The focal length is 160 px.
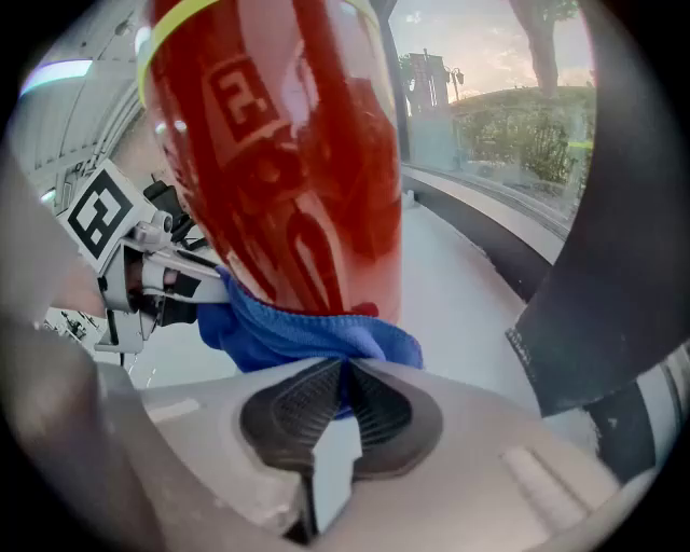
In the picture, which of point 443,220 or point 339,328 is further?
point 443,220

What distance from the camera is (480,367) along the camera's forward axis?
9.4cm

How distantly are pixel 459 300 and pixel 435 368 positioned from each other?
0.073m

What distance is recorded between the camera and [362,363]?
9.2 centimetres

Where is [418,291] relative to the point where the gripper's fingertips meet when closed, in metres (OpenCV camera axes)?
(0.084, -0.036, 0.058)

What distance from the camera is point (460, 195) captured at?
0.682 feet

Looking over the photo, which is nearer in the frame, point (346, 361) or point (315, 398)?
point (315, 398)

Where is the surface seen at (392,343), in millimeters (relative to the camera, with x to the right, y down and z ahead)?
(32, 47, 106)

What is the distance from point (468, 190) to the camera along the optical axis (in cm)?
22.5

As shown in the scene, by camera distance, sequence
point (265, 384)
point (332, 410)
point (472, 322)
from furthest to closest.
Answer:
1. point (472, 322)
2. point (332, 410)
3. point (265, 384)

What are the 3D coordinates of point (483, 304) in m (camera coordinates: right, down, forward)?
(0.133, 0.028, 0.129)

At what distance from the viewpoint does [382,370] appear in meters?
0.082

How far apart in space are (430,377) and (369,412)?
4.3cm

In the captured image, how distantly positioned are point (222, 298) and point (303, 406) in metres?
0.117

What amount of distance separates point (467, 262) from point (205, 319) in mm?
289

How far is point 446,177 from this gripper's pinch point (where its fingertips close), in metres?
0.422

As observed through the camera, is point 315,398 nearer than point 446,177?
Yes

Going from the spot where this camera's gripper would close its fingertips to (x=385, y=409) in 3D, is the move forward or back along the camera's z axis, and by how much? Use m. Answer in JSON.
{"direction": "back", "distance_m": 0.039}

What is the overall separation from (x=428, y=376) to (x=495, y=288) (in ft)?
0.454

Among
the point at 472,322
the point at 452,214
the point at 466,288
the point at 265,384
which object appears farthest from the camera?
the point at 452,214

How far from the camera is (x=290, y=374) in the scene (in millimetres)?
76

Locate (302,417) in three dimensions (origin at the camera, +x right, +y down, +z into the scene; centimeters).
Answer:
(-2.3, 7.4, 6.7)

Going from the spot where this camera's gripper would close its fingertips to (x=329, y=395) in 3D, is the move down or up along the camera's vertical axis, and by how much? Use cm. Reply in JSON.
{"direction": "down", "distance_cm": 2.2}

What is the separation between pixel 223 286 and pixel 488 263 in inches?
11.20

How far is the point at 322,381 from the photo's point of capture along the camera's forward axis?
0.083m

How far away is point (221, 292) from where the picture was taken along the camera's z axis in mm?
124

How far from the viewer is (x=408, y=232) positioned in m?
0.254
